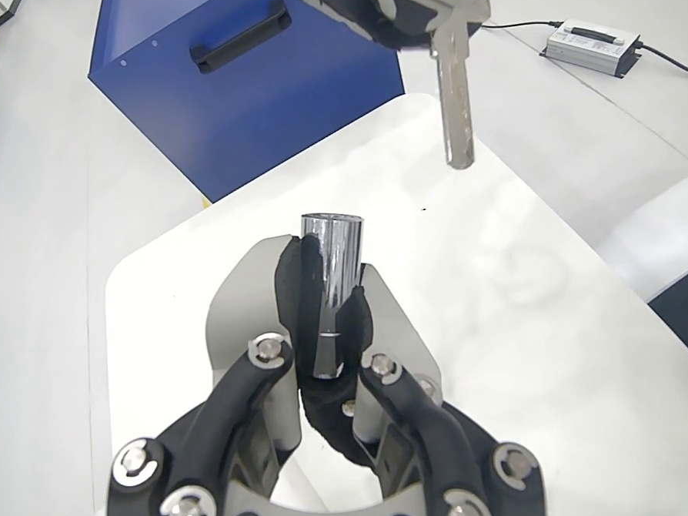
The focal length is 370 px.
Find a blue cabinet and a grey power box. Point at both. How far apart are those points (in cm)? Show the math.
Blue cabinet: pixel (225, 51), depth ≈ 47.6 cm
Grey power box: pixel (594, 46), depth ≈ 115.5 cm
Gap across the image ≈ 111.0 cm
Depth gap = 115.5 - 47.6 = 67.9 cm
Total distance = sqrt(gap across the image^2 + depth gap^2) = sqrt(111.0^2 + 67.9^2) = 130.1 cm
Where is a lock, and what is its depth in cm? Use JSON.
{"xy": [335, 291], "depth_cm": 10.9}
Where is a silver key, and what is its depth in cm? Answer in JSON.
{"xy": [456, 98], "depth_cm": 9.1}
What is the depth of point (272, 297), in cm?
9.8
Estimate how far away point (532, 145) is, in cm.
115.8
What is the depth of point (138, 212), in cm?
165.0
